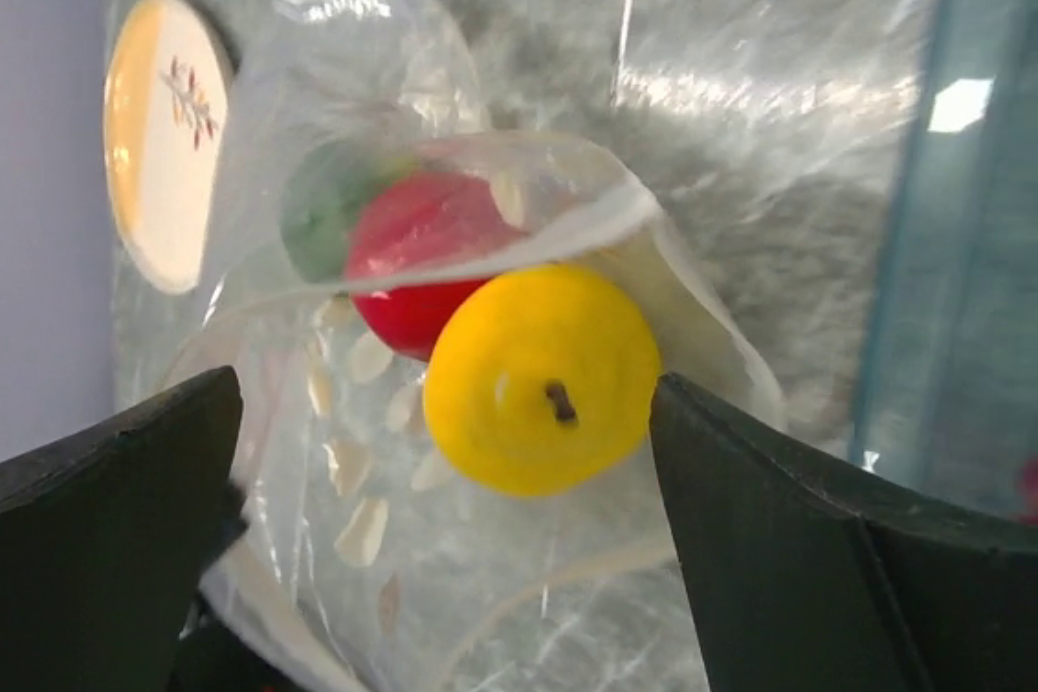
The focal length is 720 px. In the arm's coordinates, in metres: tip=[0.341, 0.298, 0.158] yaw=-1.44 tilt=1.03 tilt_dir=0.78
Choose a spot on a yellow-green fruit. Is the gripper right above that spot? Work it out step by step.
Yellow-green fruit: at (547, 368)
Going straight down, the gripper lands at: (746, 319)
Error right in the picture ~ -0.033 m
Error up in the picture ~ -0.012 m
Picture right, in the arm's axes = (cos(yaw), sin(yaw)) = (cos(-1.44), sin(-1.44)) = (0.130, -0.991)
Picture up, in the arm's axes = (-sin(yaw), cos(yaw)) = (0.991, 0.130)
Move = error right * picture right + error up * picture up = -0.033 * (0.130, -0.991) + (-0.012) * (0.991, 0.130) = (-0.016, 0.031) m
New position = tip + move = (0.341, 0.298) + (-0.016, 0.031) = (0.325, 0.329) m
Length of the move = sqrt((-0.016)**2 + 0.031**2) = 0.035 m
Lined up (within 0.02 m)? 0.035 >= 0.02, so no
